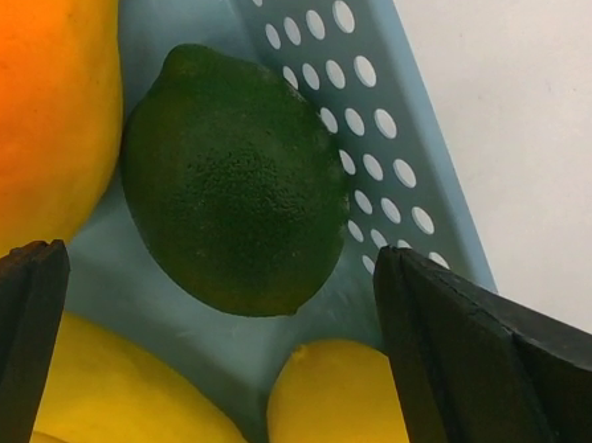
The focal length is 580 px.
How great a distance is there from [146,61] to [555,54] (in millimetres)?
176

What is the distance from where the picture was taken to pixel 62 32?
0.13m

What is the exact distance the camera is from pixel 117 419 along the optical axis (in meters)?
0.18

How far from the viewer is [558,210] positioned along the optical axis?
0.901ft

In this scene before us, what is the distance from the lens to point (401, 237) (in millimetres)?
184

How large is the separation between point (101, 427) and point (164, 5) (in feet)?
0.46

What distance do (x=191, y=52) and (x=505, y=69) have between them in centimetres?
14.5

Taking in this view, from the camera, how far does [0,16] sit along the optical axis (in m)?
0.12

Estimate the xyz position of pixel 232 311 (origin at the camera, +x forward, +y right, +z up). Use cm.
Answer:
(18.1, -2.0, -2.8)

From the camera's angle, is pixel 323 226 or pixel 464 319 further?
pixel 323 226

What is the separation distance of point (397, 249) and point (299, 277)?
4.3 cm

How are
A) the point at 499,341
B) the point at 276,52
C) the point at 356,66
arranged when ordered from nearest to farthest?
the point at 499,341
the point at 356,66
the point at 276,52

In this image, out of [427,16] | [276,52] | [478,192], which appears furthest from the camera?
[478,192]

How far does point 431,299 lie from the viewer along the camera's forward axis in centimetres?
11.6

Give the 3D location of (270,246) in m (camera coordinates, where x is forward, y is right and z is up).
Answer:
(0.165, -0.008, -0.007)

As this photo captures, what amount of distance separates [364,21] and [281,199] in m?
0.05

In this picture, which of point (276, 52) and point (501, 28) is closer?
point (276, 52)

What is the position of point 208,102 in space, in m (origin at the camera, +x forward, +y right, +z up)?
(0.155, -0.024, 0.033)

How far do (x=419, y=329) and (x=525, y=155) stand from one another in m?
0.17

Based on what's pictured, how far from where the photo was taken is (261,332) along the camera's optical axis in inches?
9.02

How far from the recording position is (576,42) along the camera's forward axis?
259 mm

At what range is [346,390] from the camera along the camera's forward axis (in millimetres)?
197

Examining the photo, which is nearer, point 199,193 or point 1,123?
point 1,123
